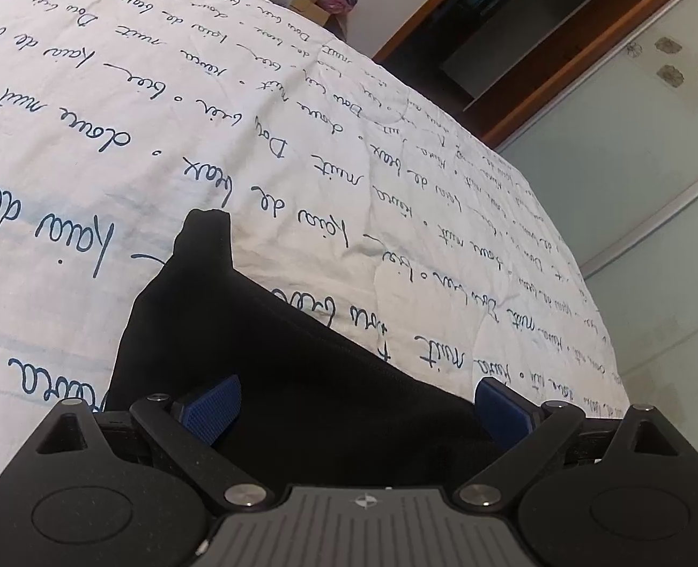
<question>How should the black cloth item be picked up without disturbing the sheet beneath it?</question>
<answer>Pinch a raised fold and lift gently.</answer>
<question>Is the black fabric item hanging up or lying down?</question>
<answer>It is lying down.</answer>
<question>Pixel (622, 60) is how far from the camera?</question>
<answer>100 cm</answer>
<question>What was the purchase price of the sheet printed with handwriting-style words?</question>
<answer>The photo cannot show its price.</answer>
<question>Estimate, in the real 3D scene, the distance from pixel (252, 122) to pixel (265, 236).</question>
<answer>10 cm</answer>
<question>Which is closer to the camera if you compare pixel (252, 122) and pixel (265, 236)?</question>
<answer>pixel (265, 236)</answer>
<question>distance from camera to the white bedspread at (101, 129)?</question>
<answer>17 cm</answer>
